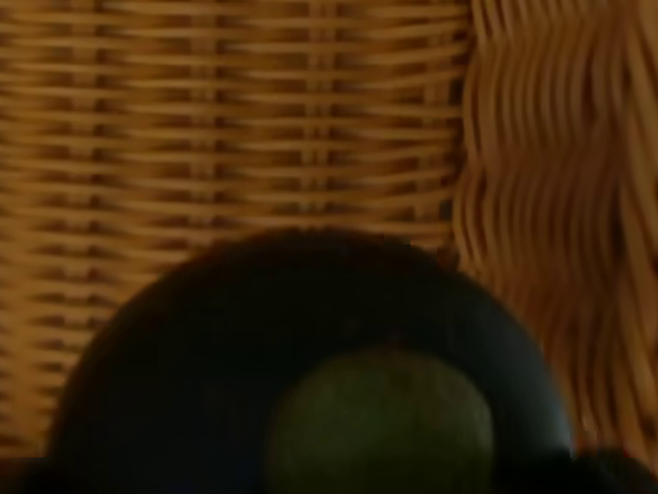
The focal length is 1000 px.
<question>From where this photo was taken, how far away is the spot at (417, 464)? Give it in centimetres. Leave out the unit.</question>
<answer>9.5</answer>
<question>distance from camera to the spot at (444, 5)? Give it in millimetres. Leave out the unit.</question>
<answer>220</answer>
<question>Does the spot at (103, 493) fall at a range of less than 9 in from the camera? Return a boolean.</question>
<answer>true</answer>
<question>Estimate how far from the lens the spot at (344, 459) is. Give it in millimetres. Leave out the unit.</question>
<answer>96</answer>
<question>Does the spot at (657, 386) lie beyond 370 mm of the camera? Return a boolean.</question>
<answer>false</answer>
